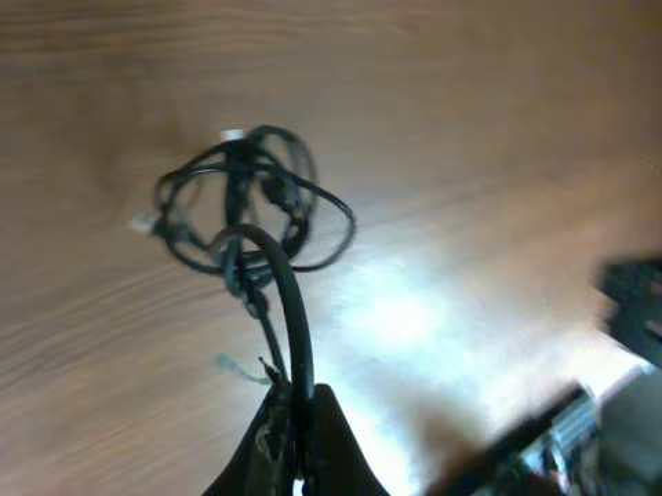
Say which is more distant from the camera: pixel 355,380 or pixel 535,465.
=> Pixel 535,465
Please tell me whether pixel 200,288 or pixel 556,441 is farther from the camera.
=> Pixel 556,441
Find the real distance, not the image one, between pixel 556,441 and pixel 97,204. Round it.
=> 24 in
